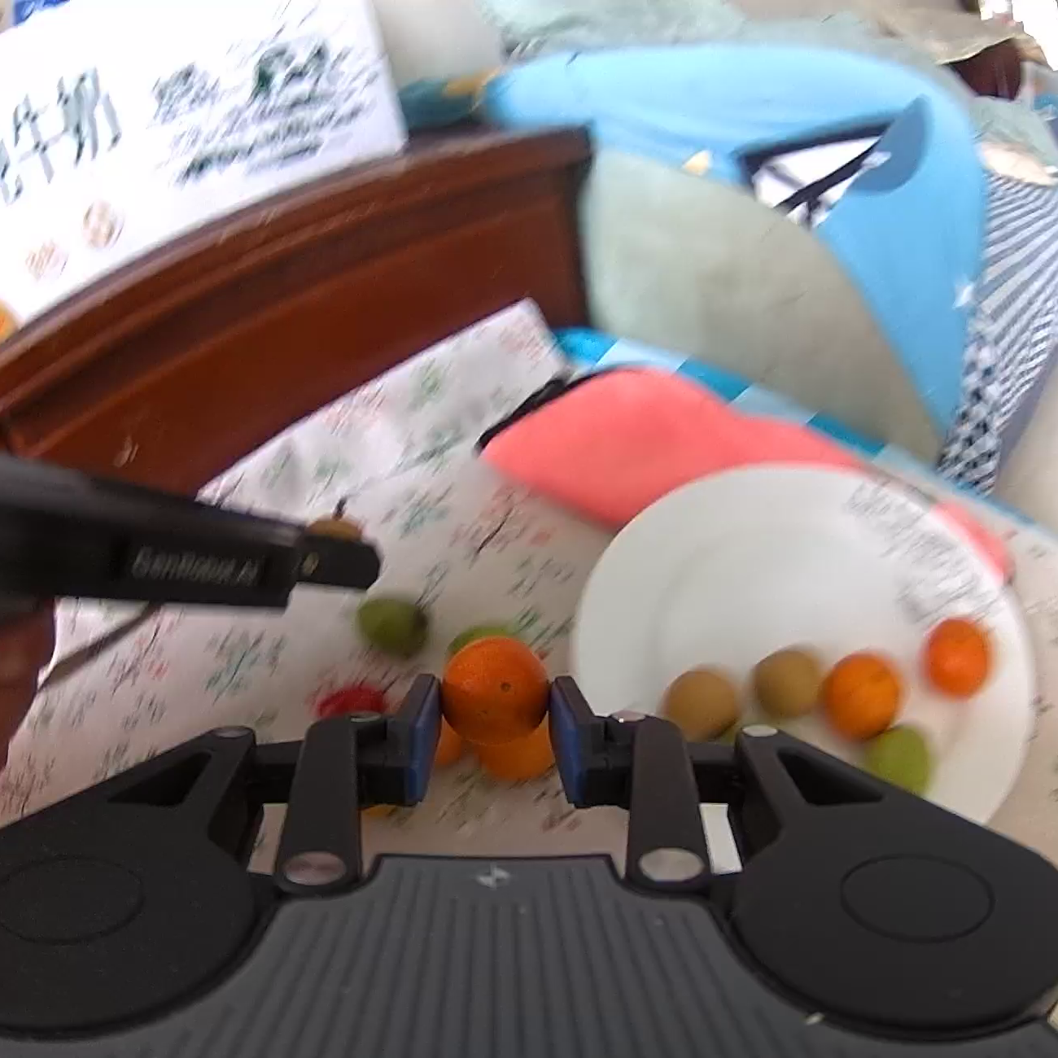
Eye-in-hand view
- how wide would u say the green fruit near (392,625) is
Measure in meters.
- Something like 0.034 meters.
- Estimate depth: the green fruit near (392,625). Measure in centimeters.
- 26.4 centimeters or so.
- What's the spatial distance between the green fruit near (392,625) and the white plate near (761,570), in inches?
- About 6.6 inches apart.
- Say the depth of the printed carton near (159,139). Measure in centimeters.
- Its depth is about 27.9 centimeters.
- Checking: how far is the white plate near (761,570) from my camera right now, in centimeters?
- I'd estimate 25.8 centimeters.
